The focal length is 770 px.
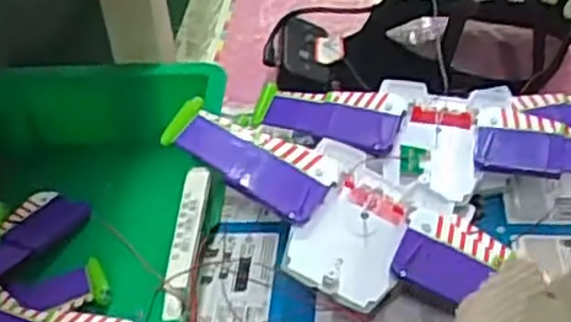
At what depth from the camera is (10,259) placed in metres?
0.552

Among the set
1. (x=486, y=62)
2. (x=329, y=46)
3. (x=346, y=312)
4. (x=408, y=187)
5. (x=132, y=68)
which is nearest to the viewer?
(x=346, y=312)

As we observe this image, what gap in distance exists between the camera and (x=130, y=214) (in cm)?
66.7

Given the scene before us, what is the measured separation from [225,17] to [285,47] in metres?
0.126

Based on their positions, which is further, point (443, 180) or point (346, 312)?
point (443, 180)

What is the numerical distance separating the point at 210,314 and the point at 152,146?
0.172 m

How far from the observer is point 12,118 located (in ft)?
2.114

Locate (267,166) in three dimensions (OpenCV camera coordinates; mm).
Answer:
(-12, 4, 526)

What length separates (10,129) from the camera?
65.0 centimetres

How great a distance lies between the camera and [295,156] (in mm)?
528

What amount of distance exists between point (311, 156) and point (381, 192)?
0.059 metres

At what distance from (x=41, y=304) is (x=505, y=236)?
336 millimetres

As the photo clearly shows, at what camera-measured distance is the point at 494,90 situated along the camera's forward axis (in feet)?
2.076

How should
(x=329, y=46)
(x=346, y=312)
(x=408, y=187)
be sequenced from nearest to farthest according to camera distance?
(x=346, y=312), (x=408, y=187), (x=329, y=46)

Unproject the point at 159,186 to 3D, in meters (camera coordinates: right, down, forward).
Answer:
(-0.106, 0.021, 0.653)

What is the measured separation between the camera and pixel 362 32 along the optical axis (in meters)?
0.766

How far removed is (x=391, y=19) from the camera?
767 millimetres

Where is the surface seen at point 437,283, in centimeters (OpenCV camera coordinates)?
(10.0, 8.0, 50.1)

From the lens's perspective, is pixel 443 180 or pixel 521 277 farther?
pixel 443 180

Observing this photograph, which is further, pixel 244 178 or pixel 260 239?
pixel 260 239

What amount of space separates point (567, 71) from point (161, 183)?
0.396m

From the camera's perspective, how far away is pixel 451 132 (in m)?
0.593

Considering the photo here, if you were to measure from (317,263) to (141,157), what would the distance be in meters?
0.217
